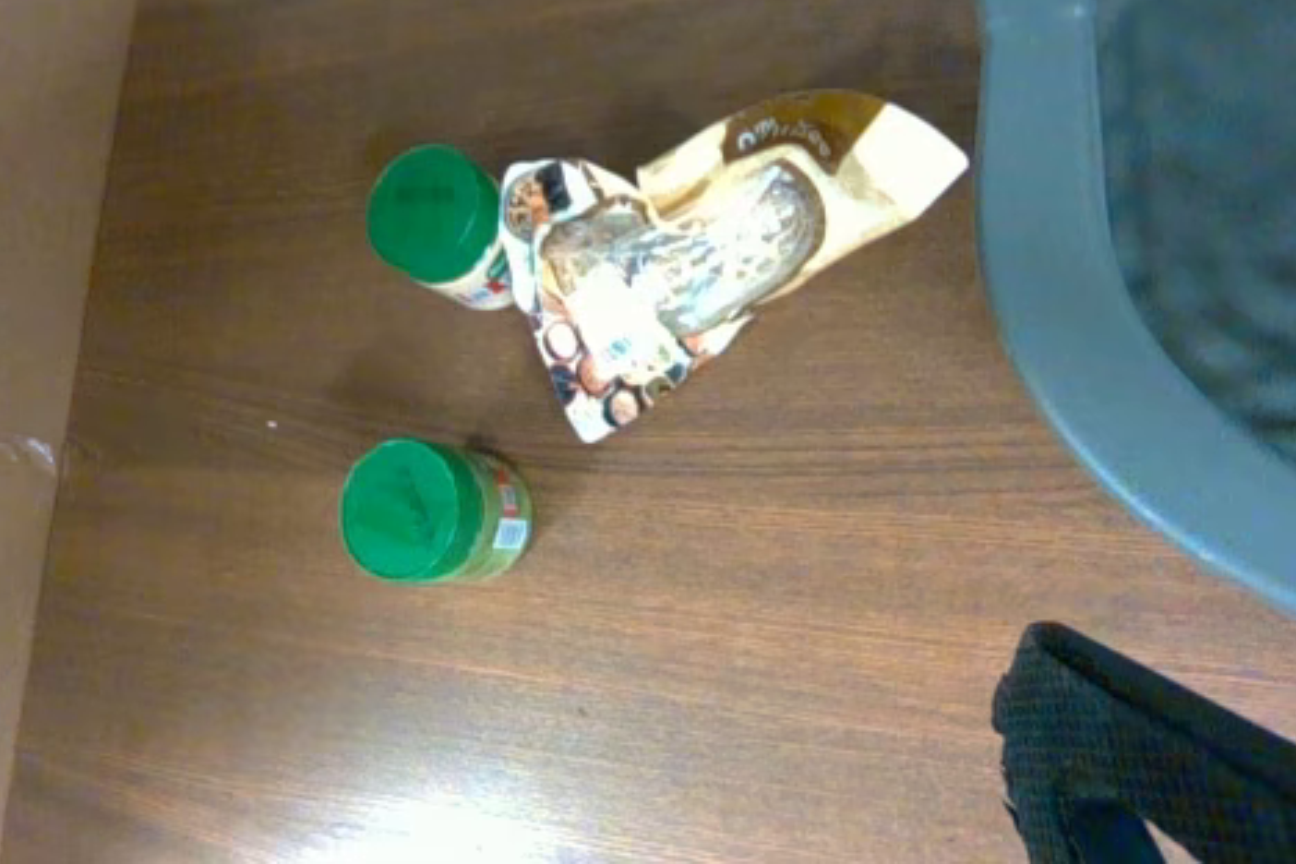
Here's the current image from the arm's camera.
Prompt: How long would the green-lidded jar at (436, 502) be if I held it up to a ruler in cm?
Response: 9.6 centimeters.

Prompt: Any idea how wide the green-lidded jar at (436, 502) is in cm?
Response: 6.3 centimeters.

